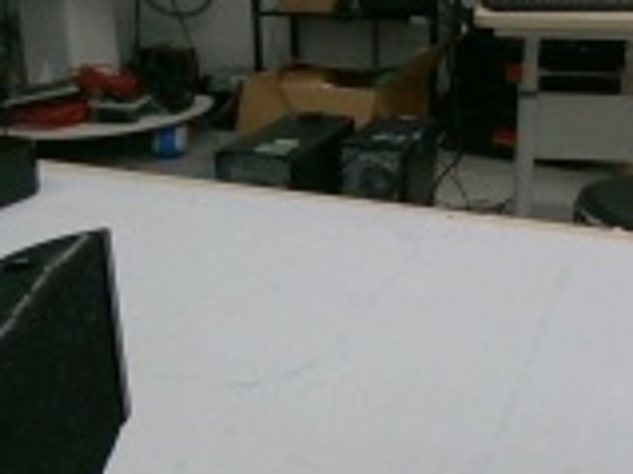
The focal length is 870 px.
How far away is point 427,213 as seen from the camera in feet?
1.551

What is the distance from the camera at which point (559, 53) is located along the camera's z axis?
2.627 m

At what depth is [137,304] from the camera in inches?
14.57

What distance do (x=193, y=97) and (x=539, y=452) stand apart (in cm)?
293.8

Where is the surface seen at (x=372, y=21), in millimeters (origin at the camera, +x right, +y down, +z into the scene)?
(205, -773, 3108)

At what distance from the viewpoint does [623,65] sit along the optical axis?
2.536 m

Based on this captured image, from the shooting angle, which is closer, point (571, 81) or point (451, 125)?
point (571, 81)

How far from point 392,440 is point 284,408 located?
0.132 feet

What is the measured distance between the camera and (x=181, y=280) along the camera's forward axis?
15.48 inches

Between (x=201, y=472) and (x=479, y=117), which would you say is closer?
(x=201, y=472)

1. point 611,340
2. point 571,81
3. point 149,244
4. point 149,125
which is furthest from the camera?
point 149,125

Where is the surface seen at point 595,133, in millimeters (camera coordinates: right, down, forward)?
(610, -226, 1853)

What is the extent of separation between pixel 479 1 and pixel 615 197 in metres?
0.489

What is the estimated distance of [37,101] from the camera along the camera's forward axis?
289.1 centimetres

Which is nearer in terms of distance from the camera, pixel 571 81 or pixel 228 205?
pixel 228 205

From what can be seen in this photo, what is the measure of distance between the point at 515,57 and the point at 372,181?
3.790 ft

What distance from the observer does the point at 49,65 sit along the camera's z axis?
9.965 feet

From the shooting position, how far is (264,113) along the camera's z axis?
2816 mm

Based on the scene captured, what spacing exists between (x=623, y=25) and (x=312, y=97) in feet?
4.734

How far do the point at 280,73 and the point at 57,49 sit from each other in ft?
2.516

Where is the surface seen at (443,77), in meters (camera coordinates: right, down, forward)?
(0.438, -0.543, 2.930)

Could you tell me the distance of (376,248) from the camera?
42.3cm

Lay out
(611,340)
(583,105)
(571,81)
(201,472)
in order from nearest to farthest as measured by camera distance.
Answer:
1. (201,472)
2. (611,340)
3. (583,105)
4. (571,81)
